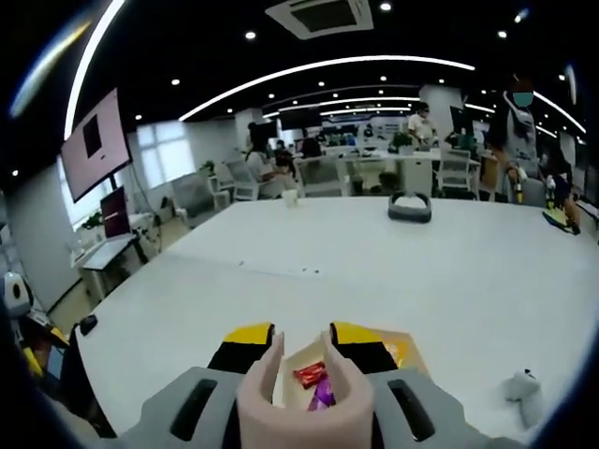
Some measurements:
> please estimate depth for the spot at (308, 185)
Close to 1.96 m.
> please estimate depth for the spot at (193, 197)
Close to 2.15 m.
> please estimate depth for the spot at (381, 221)
Close to 0.67 m.
> please estimate depth for the spot at (298, 401)
Close to 0.20 m.
> please estimate depth for the spot at (368, 272)
Close to 0.44 m.
> please estimate depth for the spot at (467, 193)
Close to 1.89 m.
